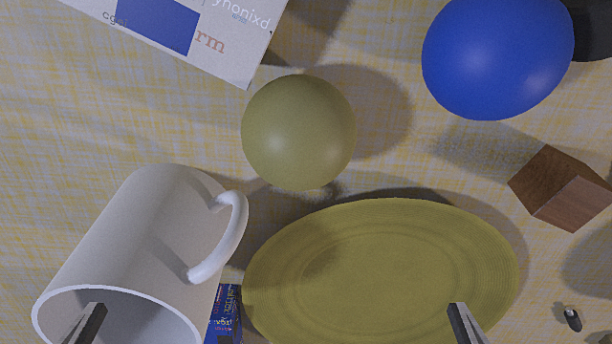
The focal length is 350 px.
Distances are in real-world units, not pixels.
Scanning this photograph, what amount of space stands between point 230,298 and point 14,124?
21.4 cm

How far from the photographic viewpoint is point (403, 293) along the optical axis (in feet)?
1.101

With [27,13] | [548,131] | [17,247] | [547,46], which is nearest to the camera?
[547,46]

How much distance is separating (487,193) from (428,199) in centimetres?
4.4

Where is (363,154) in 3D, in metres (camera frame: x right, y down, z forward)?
(0.041, -0.013, 0.251)

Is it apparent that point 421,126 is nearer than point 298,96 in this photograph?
No

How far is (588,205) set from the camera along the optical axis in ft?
0.743

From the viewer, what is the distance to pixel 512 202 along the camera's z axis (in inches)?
10.79

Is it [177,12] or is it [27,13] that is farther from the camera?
[27,13]

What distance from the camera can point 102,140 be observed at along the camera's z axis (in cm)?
24.8

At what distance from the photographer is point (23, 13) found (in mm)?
201

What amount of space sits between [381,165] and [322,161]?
0.298 feet

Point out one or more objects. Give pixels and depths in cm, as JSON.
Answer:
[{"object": "mug", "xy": [149, 260], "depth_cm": 18.9}, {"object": "block", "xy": [560, 189], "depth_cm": 22.0}, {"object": "plug", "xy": [591, 29], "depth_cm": 17.0}, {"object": "ball", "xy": [298, 132], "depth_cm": 17.1}, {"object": "plate", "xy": [379, 274], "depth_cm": 32.0}]

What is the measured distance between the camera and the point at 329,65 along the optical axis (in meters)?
0.215

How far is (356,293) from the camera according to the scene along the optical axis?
33.7 cm

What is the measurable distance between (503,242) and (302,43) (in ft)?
0.700

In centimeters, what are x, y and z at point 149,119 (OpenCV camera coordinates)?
(-10.6, -3.5, 23.8)

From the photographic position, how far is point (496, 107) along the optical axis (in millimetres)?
162
